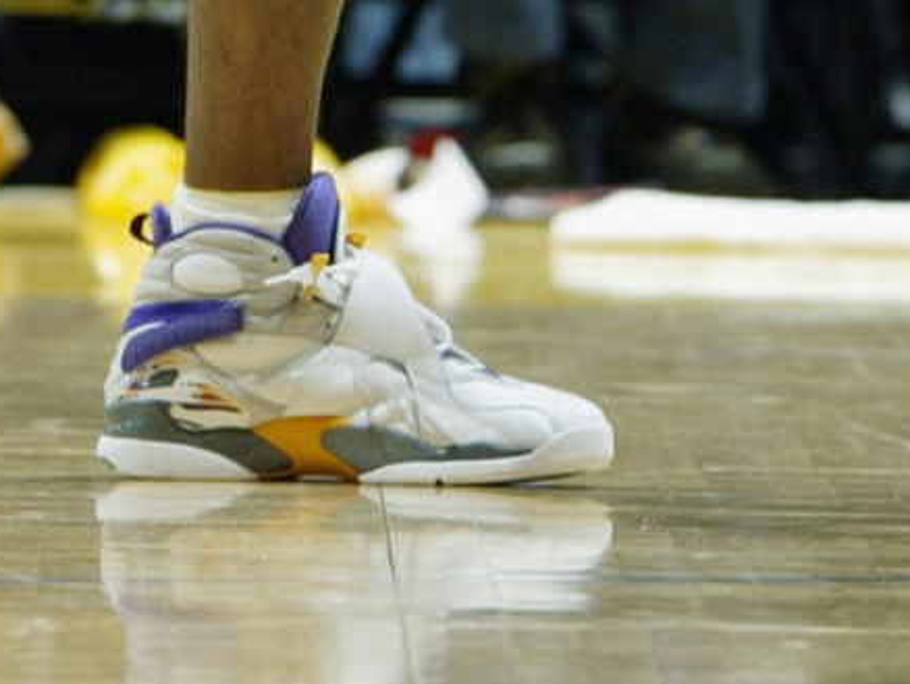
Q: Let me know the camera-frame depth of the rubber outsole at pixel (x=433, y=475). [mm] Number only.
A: 2574
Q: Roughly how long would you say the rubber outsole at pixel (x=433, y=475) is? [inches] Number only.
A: 12.4
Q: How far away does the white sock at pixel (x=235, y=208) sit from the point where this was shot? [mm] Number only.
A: 2573
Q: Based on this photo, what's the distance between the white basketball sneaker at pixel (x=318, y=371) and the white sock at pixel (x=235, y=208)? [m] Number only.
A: 0.115
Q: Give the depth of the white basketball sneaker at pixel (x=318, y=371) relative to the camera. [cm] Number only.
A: 259.5
